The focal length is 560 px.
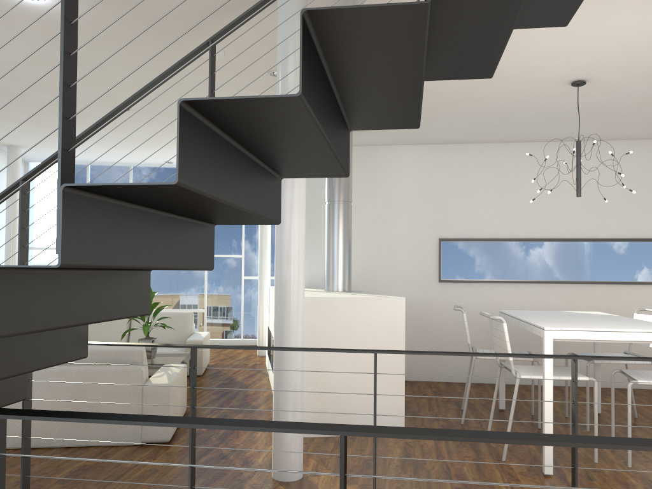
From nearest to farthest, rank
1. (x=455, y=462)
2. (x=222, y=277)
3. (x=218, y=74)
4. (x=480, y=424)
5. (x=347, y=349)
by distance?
1. (x=347, y=349)
2. (x=455, y=462)
3. (x=480, y=424)
4. (x=218, y=74)
5. (x=222, y=277)

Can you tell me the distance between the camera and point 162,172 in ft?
25.1

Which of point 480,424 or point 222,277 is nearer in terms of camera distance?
point 480,424

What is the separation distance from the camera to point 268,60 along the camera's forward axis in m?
3.76

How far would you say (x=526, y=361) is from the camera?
5094 millimetres

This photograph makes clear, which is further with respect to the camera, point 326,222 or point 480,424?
point 326,222

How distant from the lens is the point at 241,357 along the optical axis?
6575mm

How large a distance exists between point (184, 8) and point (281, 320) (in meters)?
1.76

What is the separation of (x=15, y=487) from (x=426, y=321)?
3.57m

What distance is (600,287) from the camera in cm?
502

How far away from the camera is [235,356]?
6.62m

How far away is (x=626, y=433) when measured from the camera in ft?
11.6

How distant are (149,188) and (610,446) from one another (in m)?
0.98

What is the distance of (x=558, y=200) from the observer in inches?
200

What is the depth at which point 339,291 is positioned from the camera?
174 inches

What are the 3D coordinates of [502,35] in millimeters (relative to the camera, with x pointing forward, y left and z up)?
(1587, -495, 628)

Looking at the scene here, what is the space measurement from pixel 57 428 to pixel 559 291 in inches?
162

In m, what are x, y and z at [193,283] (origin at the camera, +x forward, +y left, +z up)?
(7.67, 1.80, -0.32)

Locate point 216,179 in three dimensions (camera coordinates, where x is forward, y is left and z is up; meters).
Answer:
(1.34, 0.26, 0.19)

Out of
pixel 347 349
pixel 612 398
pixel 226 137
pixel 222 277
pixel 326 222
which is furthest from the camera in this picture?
pixel 222 277

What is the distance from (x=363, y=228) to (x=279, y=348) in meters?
3.35

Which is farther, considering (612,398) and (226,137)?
(612,398)

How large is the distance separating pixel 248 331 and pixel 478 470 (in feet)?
17.2
